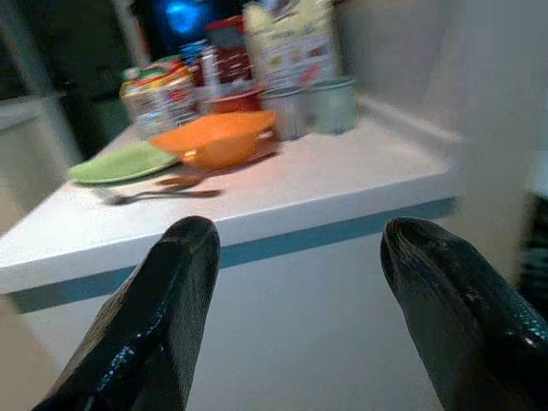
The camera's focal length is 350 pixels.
From this vantage point, how far off is the spot at pixel <265, 299> in inches? Answer in a sentence.
Answer:
The camera is 17.8 inches from the spot at pixel <265, 299>.
From this vantage point, how far off is the spot at pixel <195, 265> in inches? Answer in a sentence.
Answer:
The camera is 3.1 inches from the spot at pixel <195, 265>.
From this vantage point, how far off is the spot at pixel <328, 32> in inches? Answer in a sentence.
Answer:
The camera is 25.0 inches from the spot at pixel <328, 32>.
From this vantage point, how far off is the spot at pixel <134, 20> in inches? Answer in a sentence.
Answer:
The camera is 33.4 inches from the spot at pixel <134, 20>.
From this vantage point, how far off is the spot at pixel <241, 186> in inches? Answer in a sentence.
Answer:
The camera is 18.1 inches from the spot at pixel <241, 186>.
